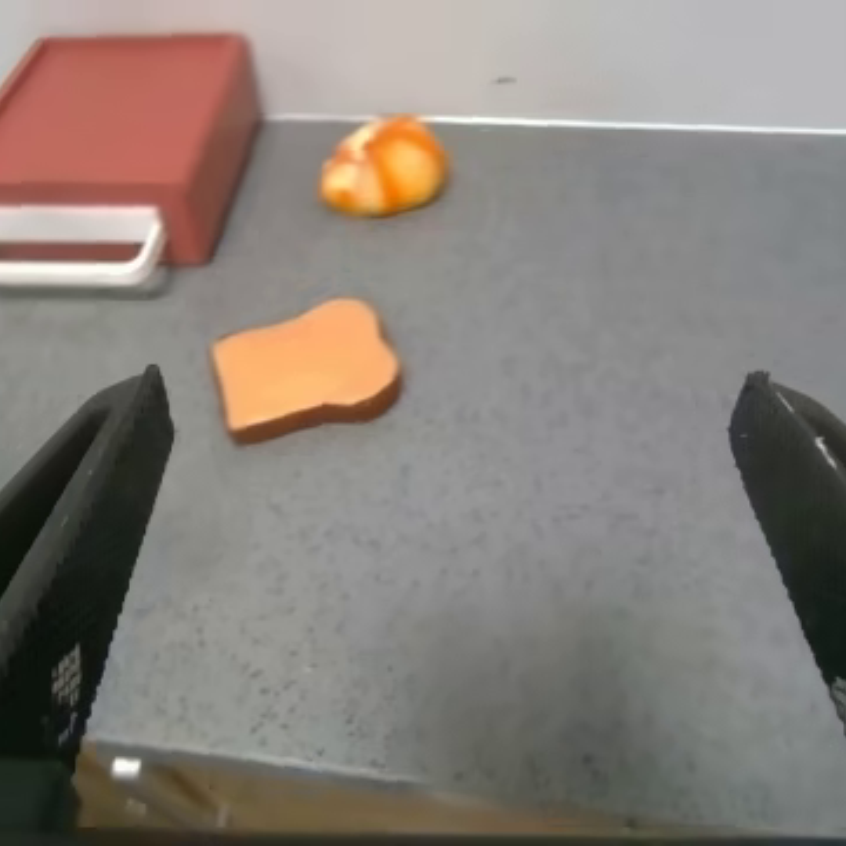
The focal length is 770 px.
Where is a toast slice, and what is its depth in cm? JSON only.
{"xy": [311, 372], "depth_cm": 49.9}
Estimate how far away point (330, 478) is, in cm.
47.8
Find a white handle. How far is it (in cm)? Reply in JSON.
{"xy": [45, 224], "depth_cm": 57.3}
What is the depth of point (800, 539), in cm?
10.1
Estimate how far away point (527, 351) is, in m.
0.528
